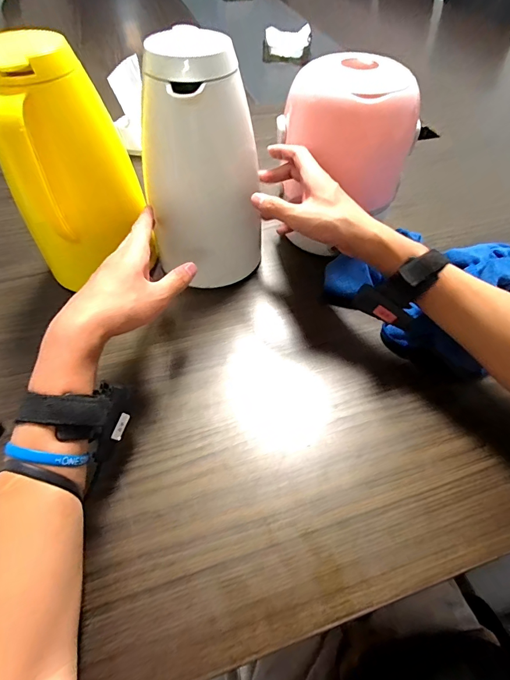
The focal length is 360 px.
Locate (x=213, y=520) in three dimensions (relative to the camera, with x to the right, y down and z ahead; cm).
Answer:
(-3.8, 16.7, 33.0)

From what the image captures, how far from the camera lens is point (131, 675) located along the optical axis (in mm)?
267

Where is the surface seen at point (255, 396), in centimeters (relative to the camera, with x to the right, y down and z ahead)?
(0.0, 6.5, 40.7)

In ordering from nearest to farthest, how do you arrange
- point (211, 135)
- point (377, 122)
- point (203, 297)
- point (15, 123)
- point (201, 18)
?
point (15, 123) < point (211, 135) < point (377, 122) < point (203, 297) < point (201, 18)

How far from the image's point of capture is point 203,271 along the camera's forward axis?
483 mm

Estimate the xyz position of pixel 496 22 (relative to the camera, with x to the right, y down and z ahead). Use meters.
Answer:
(0.900, -1.184, 1.334)

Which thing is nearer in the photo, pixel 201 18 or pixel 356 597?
pixel 356 597

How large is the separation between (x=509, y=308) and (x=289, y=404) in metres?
0.231

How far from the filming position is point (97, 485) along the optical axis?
1.094 feet

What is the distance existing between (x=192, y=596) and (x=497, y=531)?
0.278 metres

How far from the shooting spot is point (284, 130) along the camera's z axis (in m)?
0.446

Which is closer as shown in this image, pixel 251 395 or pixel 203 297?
pixel 251 395

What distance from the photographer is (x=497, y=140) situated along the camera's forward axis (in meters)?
1.589

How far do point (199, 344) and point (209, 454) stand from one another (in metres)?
0.137

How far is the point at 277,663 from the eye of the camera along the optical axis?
0.433 m

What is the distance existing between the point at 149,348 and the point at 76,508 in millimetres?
213

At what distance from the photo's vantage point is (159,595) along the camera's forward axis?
11.72 inches

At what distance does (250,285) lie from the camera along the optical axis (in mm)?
518

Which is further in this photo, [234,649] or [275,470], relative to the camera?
[275,470]

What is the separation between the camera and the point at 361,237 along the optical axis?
364 mm

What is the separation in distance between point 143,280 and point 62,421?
0.139 metres

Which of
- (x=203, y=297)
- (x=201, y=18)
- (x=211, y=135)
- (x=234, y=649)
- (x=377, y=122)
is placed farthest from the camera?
(x=201, y=18)

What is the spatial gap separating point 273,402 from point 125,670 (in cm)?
25.2
